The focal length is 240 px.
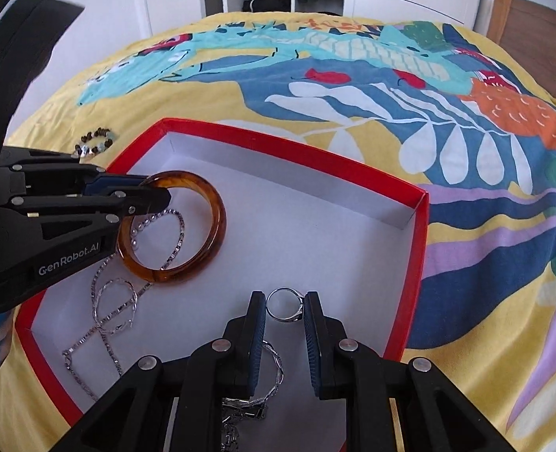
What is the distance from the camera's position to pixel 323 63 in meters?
0.316

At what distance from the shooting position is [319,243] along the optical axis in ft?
0.474

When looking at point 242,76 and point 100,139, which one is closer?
point 100,139

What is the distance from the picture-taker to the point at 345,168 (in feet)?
0.448

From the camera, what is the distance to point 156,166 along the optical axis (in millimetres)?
186

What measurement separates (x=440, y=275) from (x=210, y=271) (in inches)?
5.58

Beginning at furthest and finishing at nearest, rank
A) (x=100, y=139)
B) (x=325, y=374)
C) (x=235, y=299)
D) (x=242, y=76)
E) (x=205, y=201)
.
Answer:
(x=242, y=76), (x=100, y=139), (x=205, y=201), (x=235, y=299), (x=325, y=374)

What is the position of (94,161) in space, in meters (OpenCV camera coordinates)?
(-0.213, -0.077, 0.215)

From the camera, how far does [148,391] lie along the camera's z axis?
5.0 centimetres

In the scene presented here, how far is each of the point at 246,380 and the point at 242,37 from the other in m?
0.650

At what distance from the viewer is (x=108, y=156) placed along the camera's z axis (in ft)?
0.700

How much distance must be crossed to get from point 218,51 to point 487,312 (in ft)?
1.811

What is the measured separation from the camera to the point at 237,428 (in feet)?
0.288

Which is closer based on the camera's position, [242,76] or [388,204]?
[388,204]

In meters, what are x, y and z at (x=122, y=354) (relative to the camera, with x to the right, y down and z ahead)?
(-0.095, 0.076, 0.109)

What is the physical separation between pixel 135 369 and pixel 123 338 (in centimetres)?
8.0

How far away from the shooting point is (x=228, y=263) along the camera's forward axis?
14.0 centimetres

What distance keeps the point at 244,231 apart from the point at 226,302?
4.6cm

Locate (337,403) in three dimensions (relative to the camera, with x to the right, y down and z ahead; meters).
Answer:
(0.029, 0.088, 0.095)

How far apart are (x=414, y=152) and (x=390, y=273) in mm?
123

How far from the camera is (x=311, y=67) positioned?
304 millimetres

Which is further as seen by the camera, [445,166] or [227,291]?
[445,166]

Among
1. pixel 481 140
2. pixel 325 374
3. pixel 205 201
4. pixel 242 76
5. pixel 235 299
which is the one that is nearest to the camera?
pixel 325 374
